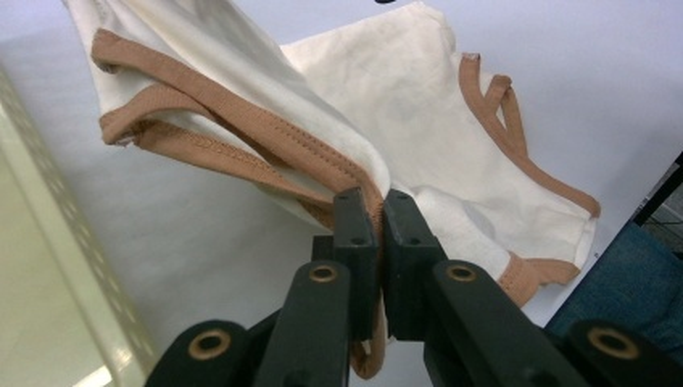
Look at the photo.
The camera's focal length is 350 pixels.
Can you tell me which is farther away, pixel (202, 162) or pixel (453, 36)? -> Pixel (453, 36)
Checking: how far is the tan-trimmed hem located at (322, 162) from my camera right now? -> About 119 mm
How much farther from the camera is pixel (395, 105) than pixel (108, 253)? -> About 79 mm
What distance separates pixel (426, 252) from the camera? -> About 78 mm
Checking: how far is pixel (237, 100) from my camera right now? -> About 115 mm
